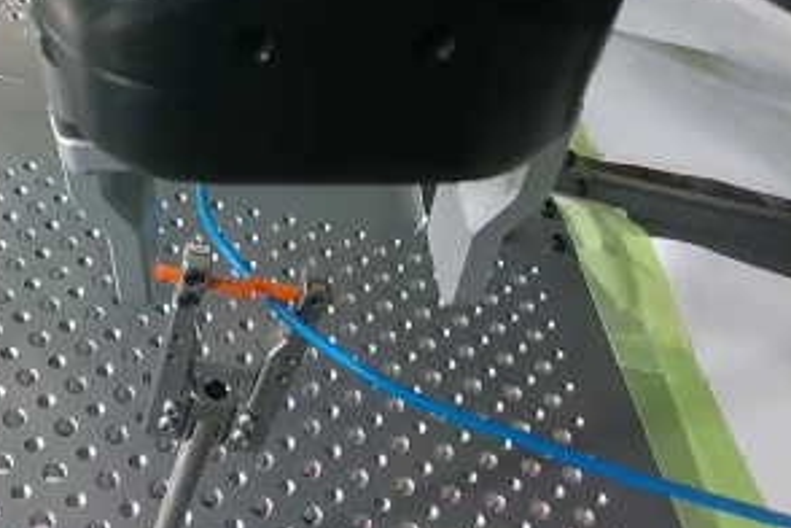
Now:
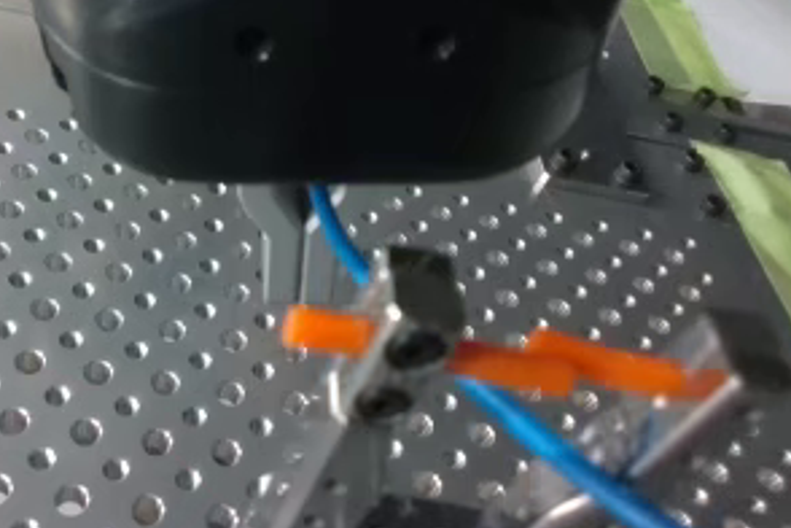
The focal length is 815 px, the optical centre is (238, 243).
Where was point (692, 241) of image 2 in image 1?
[536, 268]
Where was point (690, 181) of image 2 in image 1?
[542, 224]
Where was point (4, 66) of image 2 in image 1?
out of view
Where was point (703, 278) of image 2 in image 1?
[539, 296]
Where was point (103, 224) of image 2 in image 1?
[63, 245]
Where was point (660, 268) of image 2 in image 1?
[506, 288]
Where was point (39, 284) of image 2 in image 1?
[11, 287]
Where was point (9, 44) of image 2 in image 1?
out of view
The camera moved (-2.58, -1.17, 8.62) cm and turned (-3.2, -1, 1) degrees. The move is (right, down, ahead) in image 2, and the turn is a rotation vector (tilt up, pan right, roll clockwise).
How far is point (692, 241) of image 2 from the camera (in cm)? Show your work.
Match in image 1: (536, 268)
Lens distortion: small
Corrected for the turn = (536, 268) rotated by (3.2, 1, -1) degrees = (552, 217)
Disparity in x = 552 − 692 = -140 px
Pixels from centre = 552 − 238 = 314 px
Depth = (focal length × move right − pixels from centre × move ahead) / disparity = (815 × (-2.58) − 314 × 8.62) / (-140) = (-2102.7 − 2706.68) / (-140) = -4809.38 / (-140) = 34.4 cm
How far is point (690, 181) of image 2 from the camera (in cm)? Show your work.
Match in image 1: (542, 224)
Lens distortion: small
Corrected for the turn = (542, 224) rotated by (3.2, 1, -1) degrees = (558, 173)
Disparity in x = 558 − 690 = -132 px
Pixels from centre = 558 − 238 = 320 px
Depth = (focal length × move right − pixels from centre × move ahead) / disparity = (815 × (-2.58) − 320 × 8.62) / (-132) = (-2102.7 − 2758.4) / (-132) = -4861.1 / (-132) = 36.8 cm
